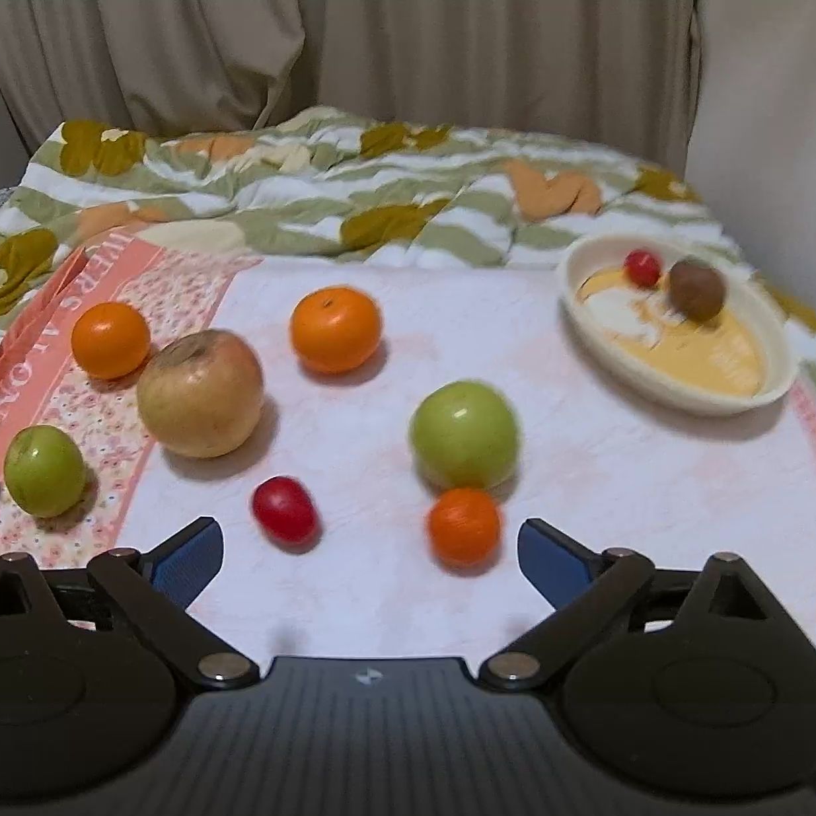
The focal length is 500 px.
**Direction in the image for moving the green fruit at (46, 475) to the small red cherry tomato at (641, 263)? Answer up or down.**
Up

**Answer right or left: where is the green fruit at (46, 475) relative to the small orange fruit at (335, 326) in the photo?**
Left

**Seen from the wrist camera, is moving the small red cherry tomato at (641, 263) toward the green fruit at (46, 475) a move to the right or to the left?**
Left

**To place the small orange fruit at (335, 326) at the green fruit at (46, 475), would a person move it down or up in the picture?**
Down

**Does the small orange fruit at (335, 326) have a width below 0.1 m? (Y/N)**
Y

